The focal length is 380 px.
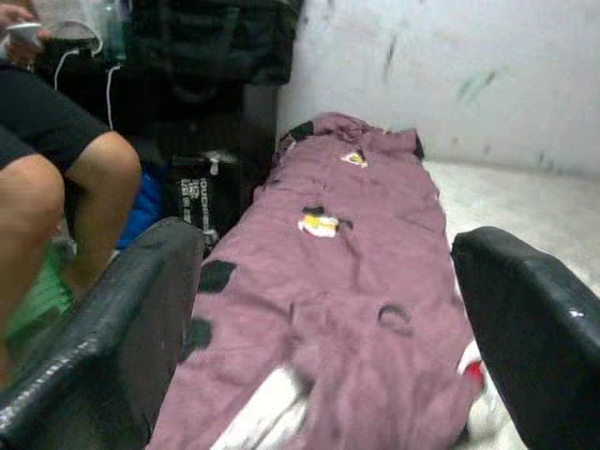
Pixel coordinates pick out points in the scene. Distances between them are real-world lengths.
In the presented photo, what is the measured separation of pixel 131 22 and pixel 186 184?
1.575 feet

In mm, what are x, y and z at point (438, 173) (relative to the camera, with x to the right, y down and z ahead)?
(443, -155, 1231)

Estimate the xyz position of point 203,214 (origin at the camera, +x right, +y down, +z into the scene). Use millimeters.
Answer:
(-324, -26, 1272)

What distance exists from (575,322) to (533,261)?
0.016 meters

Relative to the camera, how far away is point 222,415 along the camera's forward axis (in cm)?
33.9

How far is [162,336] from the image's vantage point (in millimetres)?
73

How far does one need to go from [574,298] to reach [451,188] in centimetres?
111.2

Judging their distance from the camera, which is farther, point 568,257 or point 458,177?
point 458,177

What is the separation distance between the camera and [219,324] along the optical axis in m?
0.466

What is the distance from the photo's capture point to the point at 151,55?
3.473 ft

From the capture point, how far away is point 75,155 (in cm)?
77.3

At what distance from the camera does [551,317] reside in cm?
6.4

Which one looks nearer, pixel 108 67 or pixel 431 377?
pixel 431 377

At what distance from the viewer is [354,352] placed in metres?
0.376

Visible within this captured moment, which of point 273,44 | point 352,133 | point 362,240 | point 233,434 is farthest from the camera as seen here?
point 352,133

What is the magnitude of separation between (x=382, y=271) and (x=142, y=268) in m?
0.571

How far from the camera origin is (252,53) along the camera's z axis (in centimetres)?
102.5
